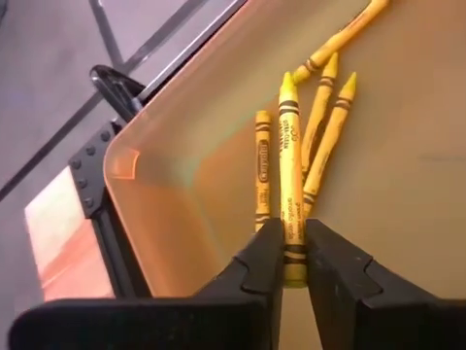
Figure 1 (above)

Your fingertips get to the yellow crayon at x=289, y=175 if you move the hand 0.2 cm left, 1.9 cm up and 0.7 cm forward.
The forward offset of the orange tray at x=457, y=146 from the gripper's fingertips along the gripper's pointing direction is 6.5 cm.
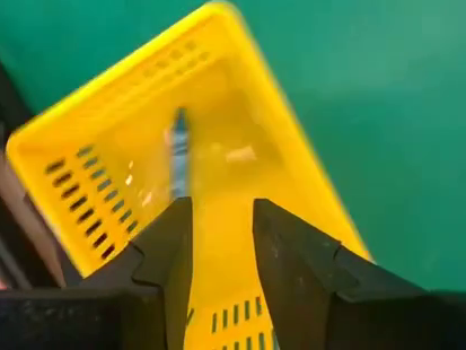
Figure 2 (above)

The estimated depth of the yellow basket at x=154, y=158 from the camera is 20.8 cm.
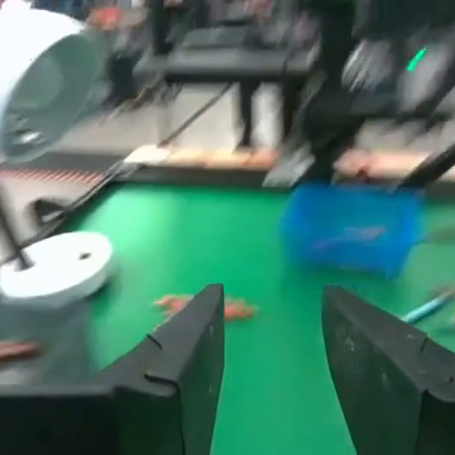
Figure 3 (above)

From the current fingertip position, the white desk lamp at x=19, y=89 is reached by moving 16.8 cm left, 5.2 cm up and 21.3 cm forward.
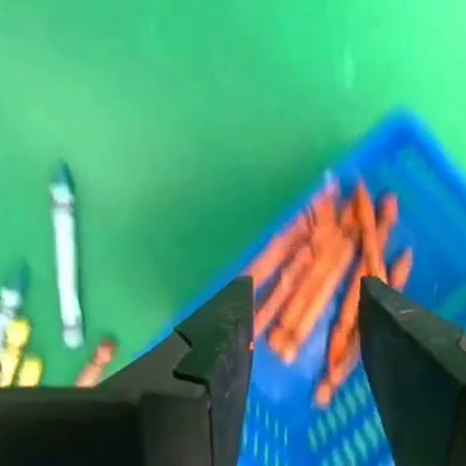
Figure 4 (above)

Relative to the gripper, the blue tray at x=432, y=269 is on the right.
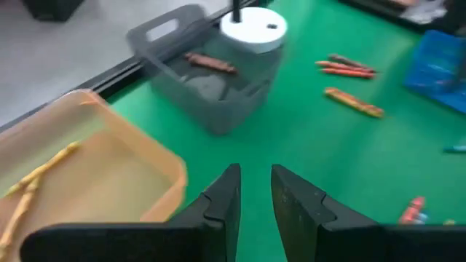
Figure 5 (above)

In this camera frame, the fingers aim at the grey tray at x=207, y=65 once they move up.
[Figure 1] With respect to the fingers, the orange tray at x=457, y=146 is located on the right.
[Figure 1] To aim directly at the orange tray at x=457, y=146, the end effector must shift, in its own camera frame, up.
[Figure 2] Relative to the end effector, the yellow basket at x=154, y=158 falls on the left.
